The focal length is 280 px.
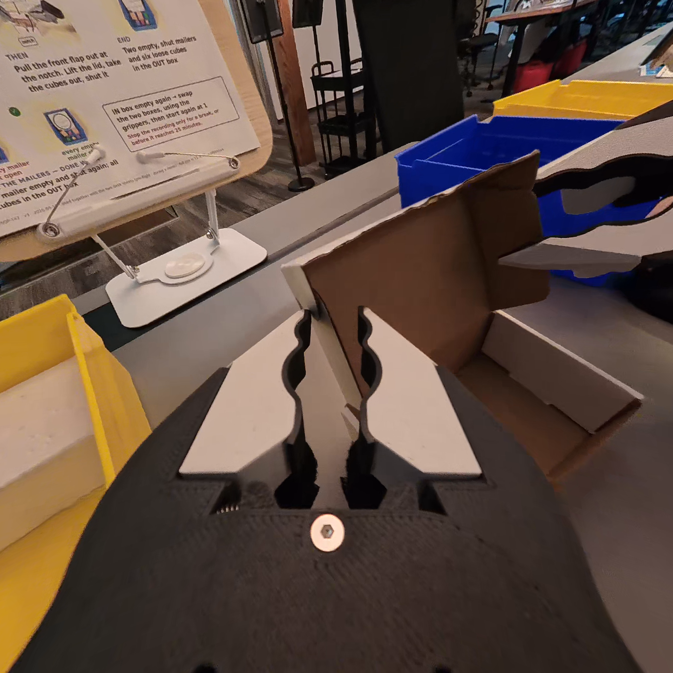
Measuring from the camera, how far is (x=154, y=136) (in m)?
0.296

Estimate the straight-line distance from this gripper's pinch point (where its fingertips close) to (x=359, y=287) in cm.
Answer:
2.5

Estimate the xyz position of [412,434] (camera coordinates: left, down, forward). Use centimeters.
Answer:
(-1.9, 2.5, 7.2)

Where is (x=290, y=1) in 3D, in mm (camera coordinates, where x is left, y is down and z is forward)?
(502, -3626, 3054)

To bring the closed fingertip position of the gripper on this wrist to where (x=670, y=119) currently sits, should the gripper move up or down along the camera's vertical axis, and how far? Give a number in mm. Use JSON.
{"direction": "up", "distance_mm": 101}

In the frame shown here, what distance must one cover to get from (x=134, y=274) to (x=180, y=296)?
0.093 m

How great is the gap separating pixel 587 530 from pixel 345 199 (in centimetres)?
56.1

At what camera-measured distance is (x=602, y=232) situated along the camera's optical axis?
0.154 metres

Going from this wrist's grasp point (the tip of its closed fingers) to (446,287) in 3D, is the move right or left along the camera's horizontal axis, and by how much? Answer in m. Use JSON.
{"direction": "right", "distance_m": 0.079}

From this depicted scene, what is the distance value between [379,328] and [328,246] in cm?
5.7

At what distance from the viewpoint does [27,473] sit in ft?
0.640

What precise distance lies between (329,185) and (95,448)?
0.599m

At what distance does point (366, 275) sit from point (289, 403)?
10.8 cm

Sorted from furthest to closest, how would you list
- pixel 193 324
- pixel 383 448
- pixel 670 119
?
pixel 193 324 > pixel 670 119 > pixel 383 448

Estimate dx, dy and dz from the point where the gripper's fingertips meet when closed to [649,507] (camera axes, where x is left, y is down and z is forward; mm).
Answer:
(-202, 125, 29)

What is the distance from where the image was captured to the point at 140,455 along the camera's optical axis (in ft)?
0.222

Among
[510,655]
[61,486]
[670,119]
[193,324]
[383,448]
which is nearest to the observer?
[510,655]

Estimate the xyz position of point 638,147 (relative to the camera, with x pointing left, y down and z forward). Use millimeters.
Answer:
(-164, -103, 154)

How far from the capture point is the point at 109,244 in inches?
87.29

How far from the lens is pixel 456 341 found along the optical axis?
0.739ft

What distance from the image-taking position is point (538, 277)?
192 millimetres

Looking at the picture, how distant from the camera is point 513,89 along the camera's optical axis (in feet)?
11.195

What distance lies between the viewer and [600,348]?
10.35 inches

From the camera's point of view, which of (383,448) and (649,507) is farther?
(649,507)

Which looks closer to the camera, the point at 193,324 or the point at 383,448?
the point at 383,448

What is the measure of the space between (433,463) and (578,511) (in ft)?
0.659

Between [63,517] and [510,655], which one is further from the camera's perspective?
[63,517]
